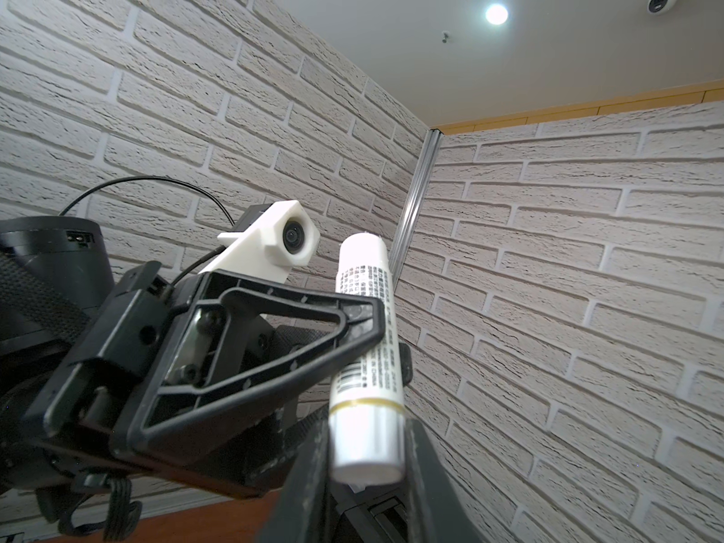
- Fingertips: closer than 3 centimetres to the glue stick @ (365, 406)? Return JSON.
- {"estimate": true}
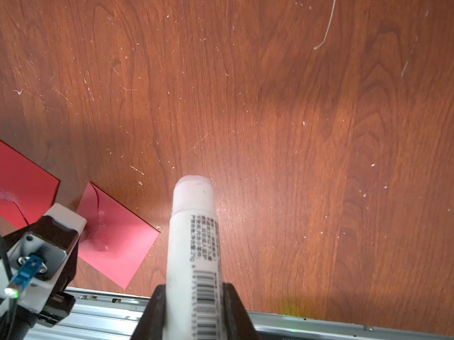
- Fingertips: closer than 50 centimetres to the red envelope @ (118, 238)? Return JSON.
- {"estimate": true}
